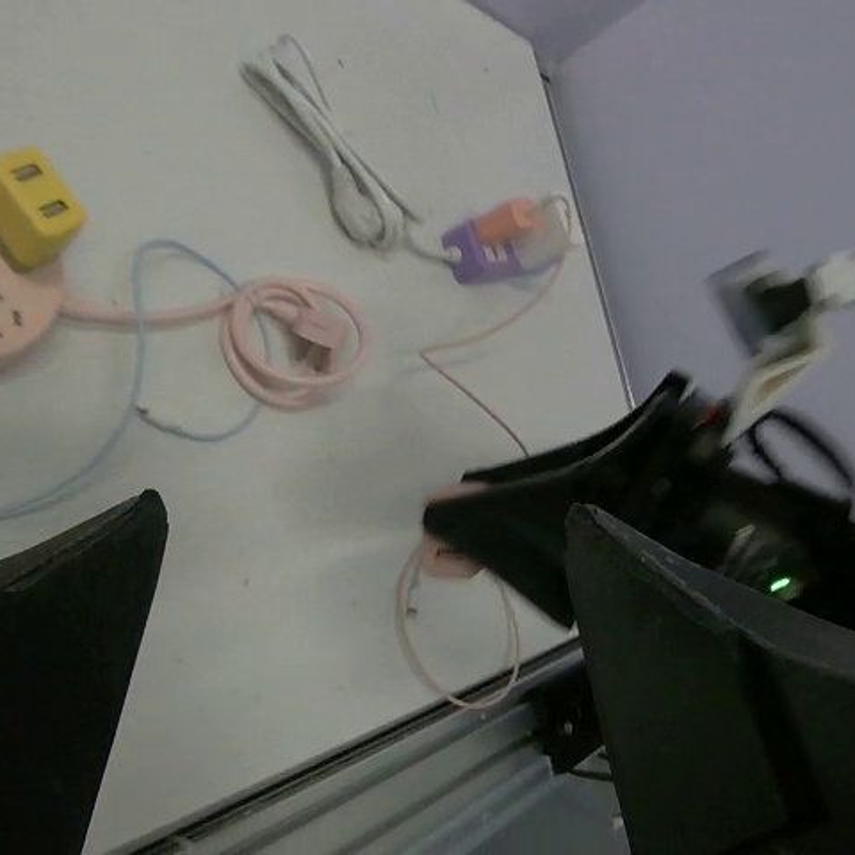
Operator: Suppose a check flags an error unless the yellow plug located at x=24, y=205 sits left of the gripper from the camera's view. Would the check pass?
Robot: yes
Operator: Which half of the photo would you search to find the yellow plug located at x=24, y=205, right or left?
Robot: left
